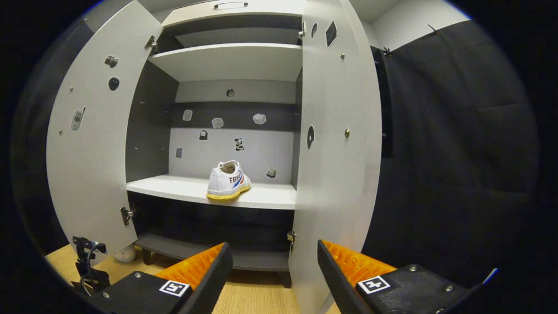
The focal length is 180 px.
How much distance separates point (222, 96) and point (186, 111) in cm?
16.4

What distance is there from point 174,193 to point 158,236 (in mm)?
225

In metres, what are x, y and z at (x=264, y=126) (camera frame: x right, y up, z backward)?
(-0.054, 0.129, -0.662)

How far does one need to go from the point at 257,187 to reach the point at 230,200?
19.5 centimetres

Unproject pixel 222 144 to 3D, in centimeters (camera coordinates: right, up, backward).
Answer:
(-21.7, 5.4, -65.6)

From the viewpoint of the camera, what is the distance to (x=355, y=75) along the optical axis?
0.449ft

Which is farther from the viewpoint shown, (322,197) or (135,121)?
(135,121)

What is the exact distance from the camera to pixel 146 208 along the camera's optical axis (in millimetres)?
447

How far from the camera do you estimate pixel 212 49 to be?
40.5 cm

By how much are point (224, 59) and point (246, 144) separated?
362 mm

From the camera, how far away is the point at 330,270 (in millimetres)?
100

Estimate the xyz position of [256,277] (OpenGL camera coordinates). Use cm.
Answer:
(-6.7, -44.1, -44.8)

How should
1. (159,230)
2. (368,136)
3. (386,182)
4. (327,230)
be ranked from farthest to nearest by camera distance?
(386,182)
(159,230)
(327,230)
(368,136)

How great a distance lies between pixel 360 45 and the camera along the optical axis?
0.12 metres

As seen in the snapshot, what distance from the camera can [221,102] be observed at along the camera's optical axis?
0.65 meters

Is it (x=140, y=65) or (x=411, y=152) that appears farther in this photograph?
(x=411, y=152)

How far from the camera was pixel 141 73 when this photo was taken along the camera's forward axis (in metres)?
0.37

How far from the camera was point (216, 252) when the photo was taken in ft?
0.39

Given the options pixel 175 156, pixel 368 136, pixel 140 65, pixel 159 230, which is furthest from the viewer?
pixel 175 156

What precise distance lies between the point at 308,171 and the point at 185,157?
55.5cm

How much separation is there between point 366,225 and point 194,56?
0.62m

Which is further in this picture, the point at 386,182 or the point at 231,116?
the point at 386,182

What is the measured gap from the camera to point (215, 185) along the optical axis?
0.35m
